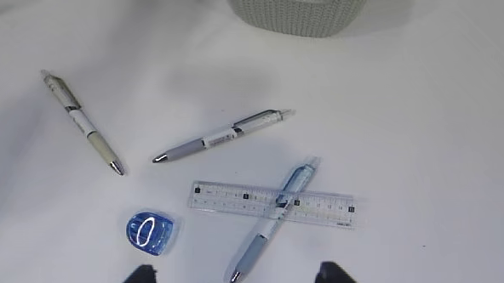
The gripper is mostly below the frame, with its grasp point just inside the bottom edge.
Q1. tool tip to the grey pen near <56, 84>, distance please
Report lengths in millimetres. A rough figure will do.
A1. 397 millimeters

Q2. To grab the ruler near <323, 208>, do I steer left or right?
A2. right

Q3. Is the blue pencil sharpener near <148, 229> positioned less than 500 millimeters from the arm's fingertips? (Y/N)
A3. Y

Q4. the depth at the ruler near <323, 208> in millimetres? A rough figure will do.
A4. 397 millimeters

